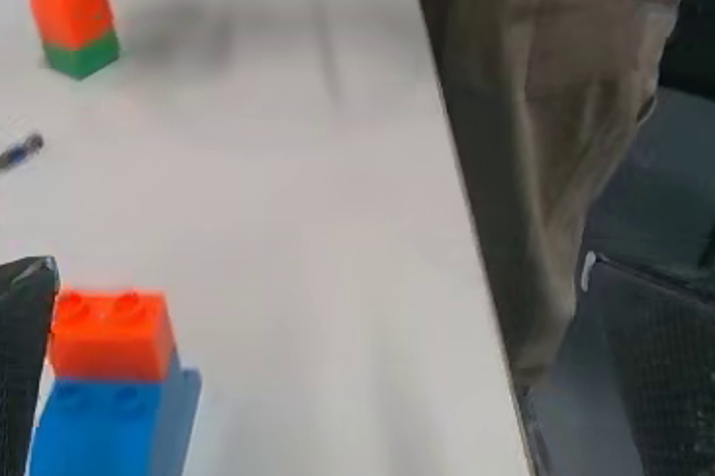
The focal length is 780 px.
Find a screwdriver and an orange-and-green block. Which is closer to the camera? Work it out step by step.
Screwdriver: pixel (30, 147), depth ≈ 37.5 cm
Orange-and-green block: pixel (73, 16), depth ≈ 41.6 cm
Depths: 37.5 < 41.6
Answer: screwdriver
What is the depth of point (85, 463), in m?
0.193
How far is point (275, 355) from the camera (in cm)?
25.9
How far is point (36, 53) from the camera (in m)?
0.469
